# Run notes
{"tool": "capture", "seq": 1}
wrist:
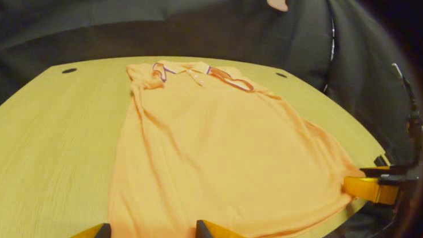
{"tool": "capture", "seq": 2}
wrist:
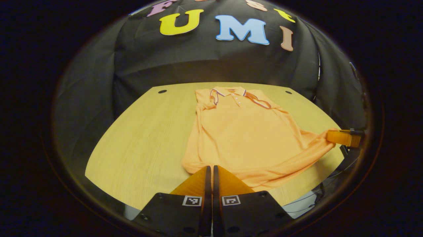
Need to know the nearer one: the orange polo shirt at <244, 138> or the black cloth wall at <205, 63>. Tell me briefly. The orange polo shirt is closer to the camera.
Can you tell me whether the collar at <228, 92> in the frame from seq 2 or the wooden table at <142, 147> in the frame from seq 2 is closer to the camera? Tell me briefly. Going with the wooden table.
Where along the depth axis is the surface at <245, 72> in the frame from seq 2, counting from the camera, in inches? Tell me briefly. The surface at <245, 72> in the frame from seq 2 sits about 26.8 inches away.
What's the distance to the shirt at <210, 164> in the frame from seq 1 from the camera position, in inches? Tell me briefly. Around 8.8 inches.
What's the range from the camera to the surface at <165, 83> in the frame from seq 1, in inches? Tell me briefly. Its depth is about 17.2 inches.
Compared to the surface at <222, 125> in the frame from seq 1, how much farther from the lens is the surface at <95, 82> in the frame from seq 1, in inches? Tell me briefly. 4.2 inches more distance.
